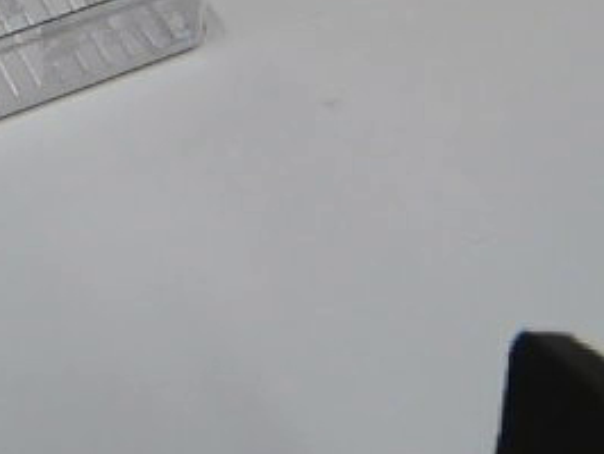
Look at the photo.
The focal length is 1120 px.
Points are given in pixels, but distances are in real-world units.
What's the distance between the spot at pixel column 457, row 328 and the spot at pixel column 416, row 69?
12.8 cm.
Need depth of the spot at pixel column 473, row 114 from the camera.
47.8 cm.
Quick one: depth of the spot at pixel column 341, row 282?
42.4 cm.
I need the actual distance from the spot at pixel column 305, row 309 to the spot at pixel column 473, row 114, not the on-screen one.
12.1 cm.
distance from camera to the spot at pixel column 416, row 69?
49.1 cm.
